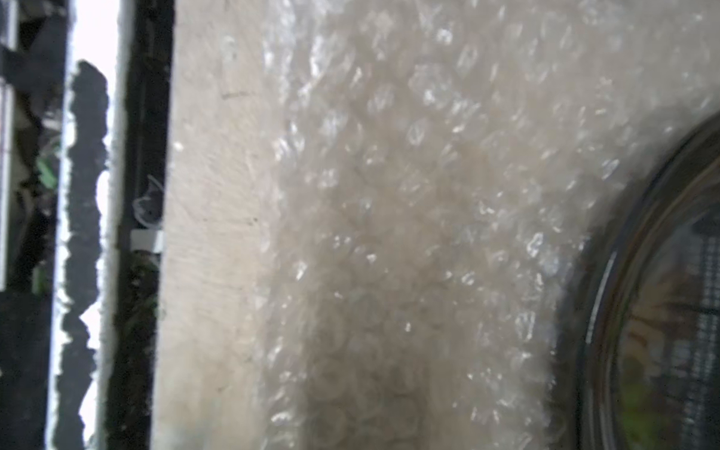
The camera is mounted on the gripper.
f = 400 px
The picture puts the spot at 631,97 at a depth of 119mm.
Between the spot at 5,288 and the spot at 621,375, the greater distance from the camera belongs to the spot at 621,375.
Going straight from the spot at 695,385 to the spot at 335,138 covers 136mm.
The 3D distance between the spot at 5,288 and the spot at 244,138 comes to 54mm.
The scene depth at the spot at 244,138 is 92mm.
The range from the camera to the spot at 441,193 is 103mm.
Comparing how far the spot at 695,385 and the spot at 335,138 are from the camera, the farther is the spot at 695,385.
